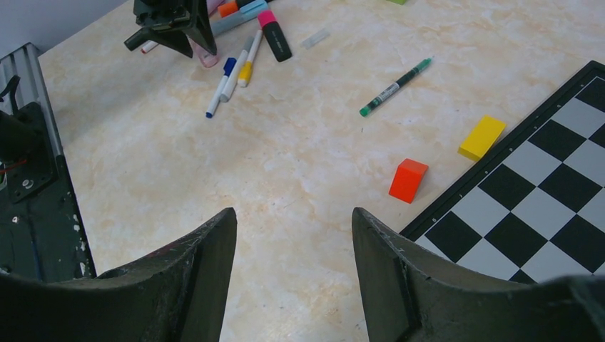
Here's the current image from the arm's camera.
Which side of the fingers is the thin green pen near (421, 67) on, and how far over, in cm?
15.5 cm to the right

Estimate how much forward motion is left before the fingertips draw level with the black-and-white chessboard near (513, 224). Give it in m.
0.060 m

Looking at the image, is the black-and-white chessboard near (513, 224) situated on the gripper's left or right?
right

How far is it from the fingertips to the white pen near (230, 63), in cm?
37.6 cm

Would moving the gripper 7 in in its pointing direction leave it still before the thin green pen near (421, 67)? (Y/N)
Y

